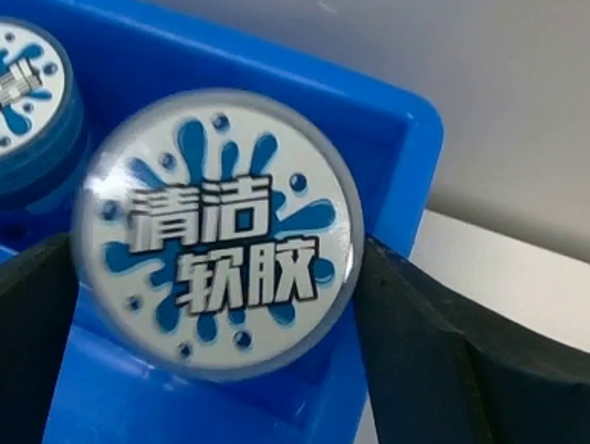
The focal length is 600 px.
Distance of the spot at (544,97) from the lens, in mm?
Roughly 201 millimetres.
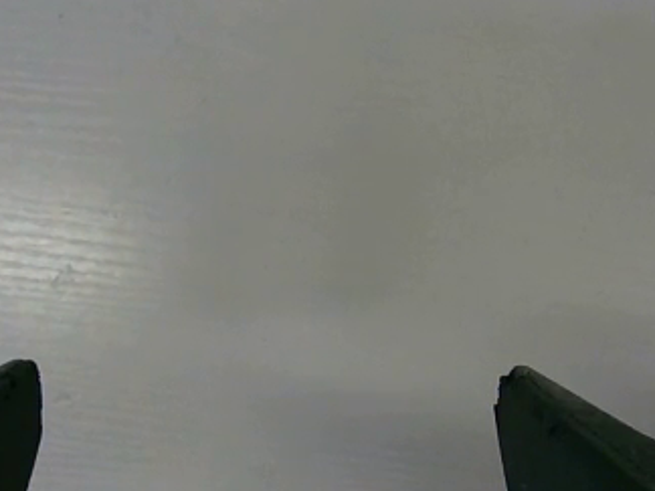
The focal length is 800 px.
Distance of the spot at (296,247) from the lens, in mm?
Roughly 279 millimetres.
